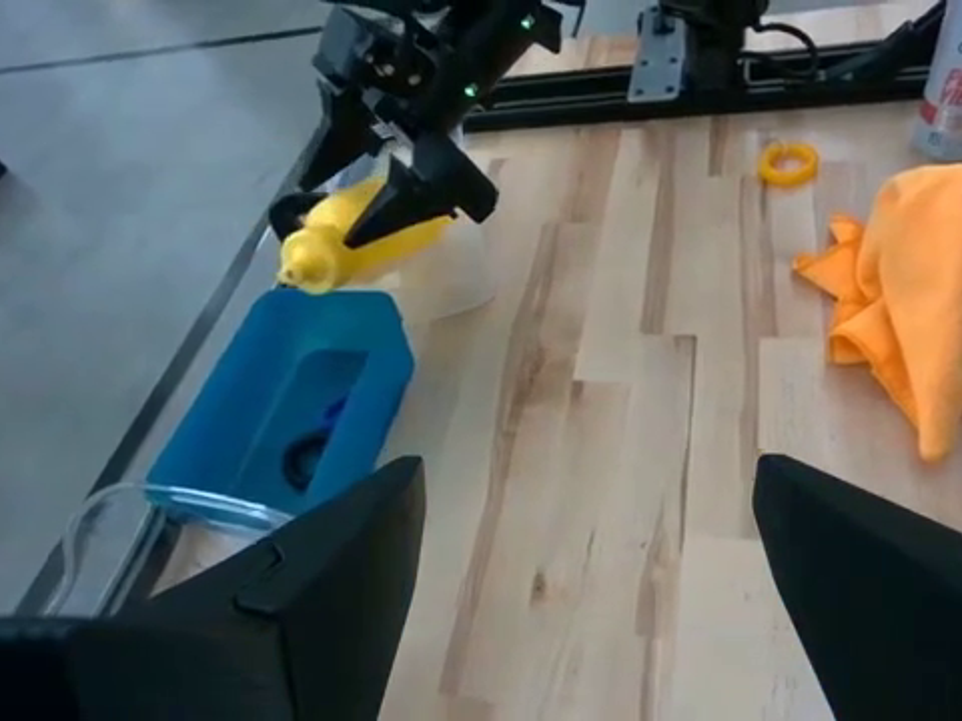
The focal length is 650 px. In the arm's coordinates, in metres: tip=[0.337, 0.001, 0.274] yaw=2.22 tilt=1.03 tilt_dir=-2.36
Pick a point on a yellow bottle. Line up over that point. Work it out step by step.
Yellow bottle: at (321, 263)
Spot straight below the gripper: below the picture
Error right in the picture ≈ -0.213 m
Error up in the picture ≈ 0.300 m
Picture right, in the arm's axes = (cos(yaw), sin(yaw)) = (cos(2.22), sin(2.22)) = (-0.605, 0.797)
Picture up, in the arm's axes = (-sin(yaw), cos(yaw)) = (-0.797, -0.605)
Move = error right · picture right + error up · picture up = -0.213 · (-0.605, 0.797) + 0.300 · (-0.797, -0.605) = (-0.110, -0.351) m
New position = tip + move = (0.337, 0.001) + (-0.110, -0.351) = (0.227, -0.350) m
Length of the move = √((-0.110)² + (-0.351)²) = 0.368 m
Already lined up (within 0.02 m)? 0.368 ≥ 0.02, so no
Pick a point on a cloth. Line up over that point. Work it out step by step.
Cloth: at (940, 277)
Spot straight below the gripper: below the picture
Error right in the picture ≈ 0.177 m
Error up in the picture ≈ 0.208 m
Picture right, in the arm's axes = (cos(yaw), sin(yaw)) = (cos(2.22), sin(2.22)) = (-0.605, 0.797)
Picture up, in the arm's axes = (-sin(yaw), cos(yaw)) = (-0.797, -0.605)
Move = error right · picture right + error up · picture up = 0.177 · (-0.605, 0.797) + 0.208 · (-0.797, -0.605) = (-0.273, 0.015) m
New position = tip + move = (0.337, 0.001) + (-0.273, 0.015) = (0.064, 0.016) m
Length of the move = √((-0.273)² + 0.015²) = 0.273 m
Already lined up (within 0.02 m)? 0.273 ≥ 0.02, so no
